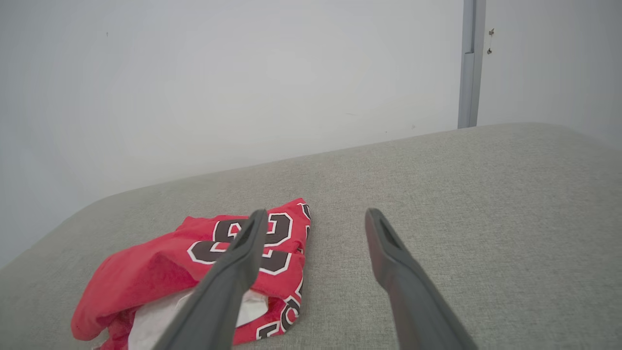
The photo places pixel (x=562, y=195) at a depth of 236 mm.
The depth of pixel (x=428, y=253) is 218 mm.
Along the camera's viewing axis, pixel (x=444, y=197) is 274 mm out.
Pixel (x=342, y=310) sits 196 mm from the camera.
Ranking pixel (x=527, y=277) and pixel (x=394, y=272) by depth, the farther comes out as pixel (x=527, y=277).
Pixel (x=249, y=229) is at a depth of 91 mm.
